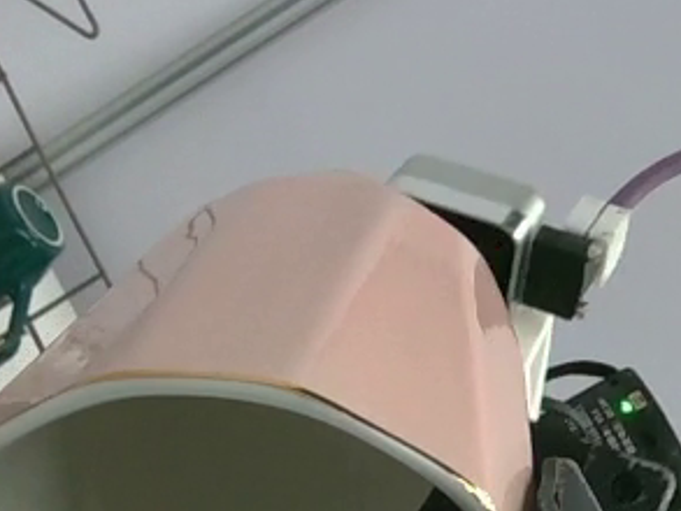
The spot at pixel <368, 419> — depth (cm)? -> I'd estimate 10.5 centimetres.
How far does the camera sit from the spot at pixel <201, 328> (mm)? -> 116 millimetres or so.
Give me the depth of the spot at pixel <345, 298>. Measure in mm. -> Around 123 millimetres.
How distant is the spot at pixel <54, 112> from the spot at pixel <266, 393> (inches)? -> Best guess: 38.1 inches.
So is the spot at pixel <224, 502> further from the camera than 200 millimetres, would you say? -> no
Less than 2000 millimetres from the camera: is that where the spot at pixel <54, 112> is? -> yes
